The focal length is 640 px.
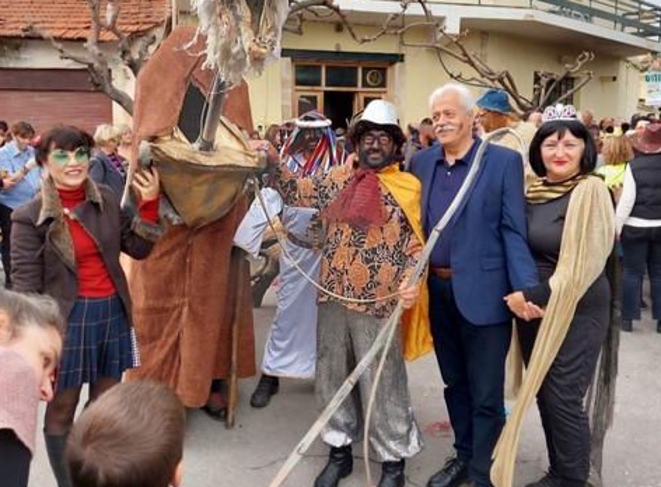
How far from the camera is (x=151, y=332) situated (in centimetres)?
343

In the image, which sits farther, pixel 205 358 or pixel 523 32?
pixel 523 32

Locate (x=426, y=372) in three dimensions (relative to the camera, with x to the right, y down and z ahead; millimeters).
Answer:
(681, 918, 4592)

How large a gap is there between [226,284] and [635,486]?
7.47 feet

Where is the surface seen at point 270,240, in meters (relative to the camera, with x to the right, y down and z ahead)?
(-0.49, -0.03, 5.32)

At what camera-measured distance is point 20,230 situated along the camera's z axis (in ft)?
8.33

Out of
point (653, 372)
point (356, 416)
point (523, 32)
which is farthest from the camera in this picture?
point (523, 32)

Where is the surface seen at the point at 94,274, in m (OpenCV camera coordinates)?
(-0.99, 0.13, 2.71)

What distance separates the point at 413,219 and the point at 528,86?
13.3 m

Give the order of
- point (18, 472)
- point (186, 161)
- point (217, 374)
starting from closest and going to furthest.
1. point (18, 472)
2. point (186, 161)
3. point (217, 374)

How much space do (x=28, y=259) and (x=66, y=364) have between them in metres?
0.46

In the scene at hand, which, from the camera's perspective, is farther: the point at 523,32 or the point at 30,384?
the point at 523,32

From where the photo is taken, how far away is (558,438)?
8.72 ft

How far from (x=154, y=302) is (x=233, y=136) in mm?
1069

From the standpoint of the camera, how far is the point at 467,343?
2750 mm

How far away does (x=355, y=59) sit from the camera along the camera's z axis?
13.2 metres

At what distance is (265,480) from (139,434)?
1.98 metres

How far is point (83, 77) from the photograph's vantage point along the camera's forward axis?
1246 centimetres

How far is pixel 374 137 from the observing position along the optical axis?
286 cm

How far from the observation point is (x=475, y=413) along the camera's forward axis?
2.80 metres

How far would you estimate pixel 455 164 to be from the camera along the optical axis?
2.74 m

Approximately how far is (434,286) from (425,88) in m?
11.5

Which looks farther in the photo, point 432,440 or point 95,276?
point 432,440
